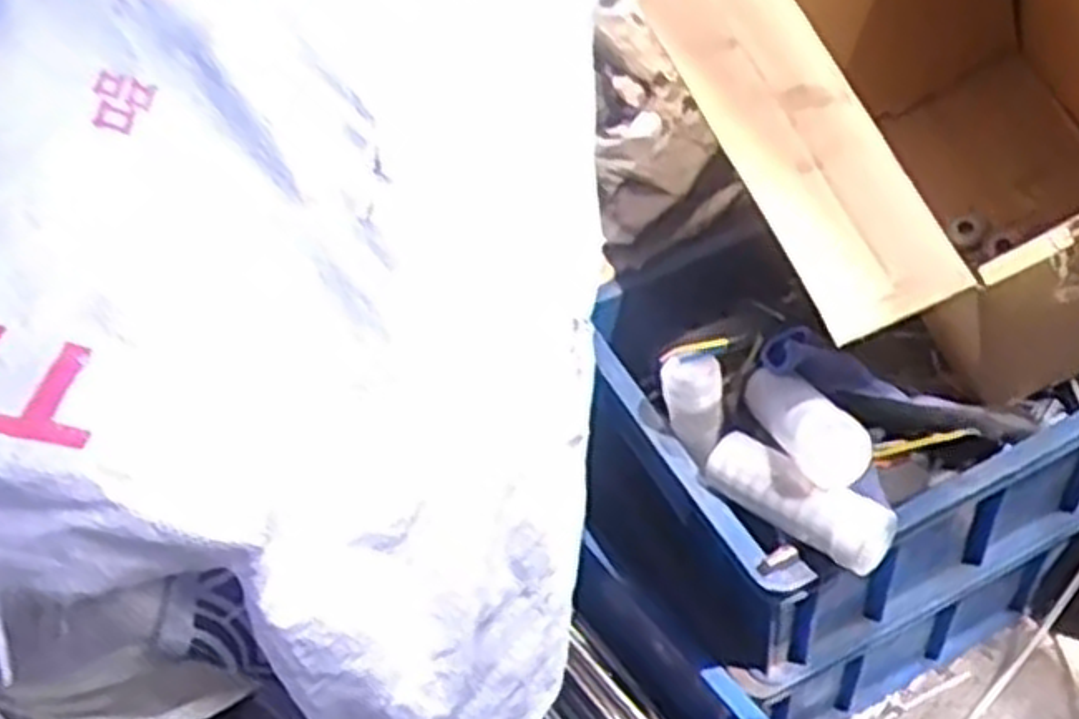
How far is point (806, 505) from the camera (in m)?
0.70
